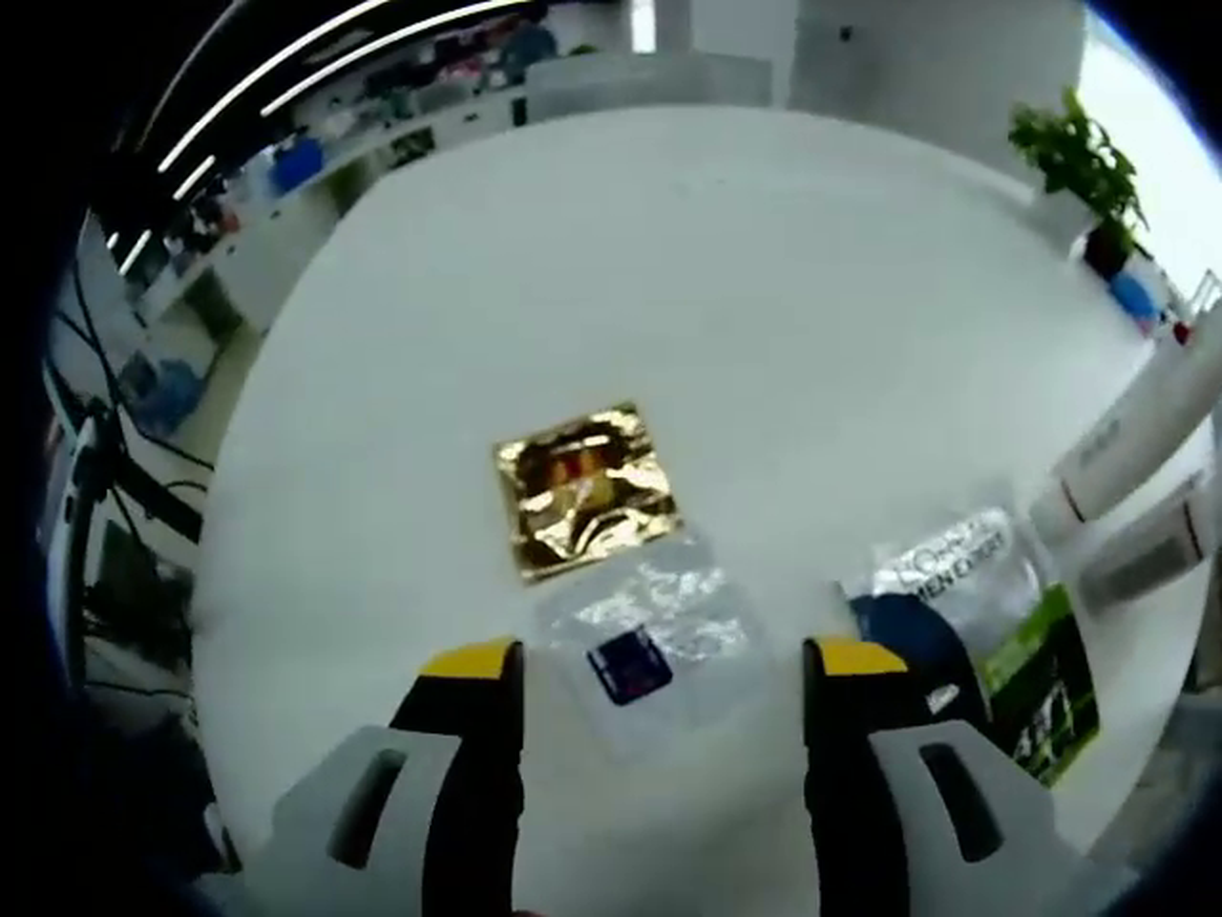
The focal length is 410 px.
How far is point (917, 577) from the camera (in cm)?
12.8
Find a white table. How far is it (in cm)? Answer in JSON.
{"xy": [764, 306], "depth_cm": 20.9}
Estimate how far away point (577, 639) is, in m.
0.127
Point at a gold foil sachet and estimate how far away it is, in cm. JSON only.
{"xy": [587, 488], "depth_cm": 15.6}
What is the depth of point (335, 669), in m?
0.117
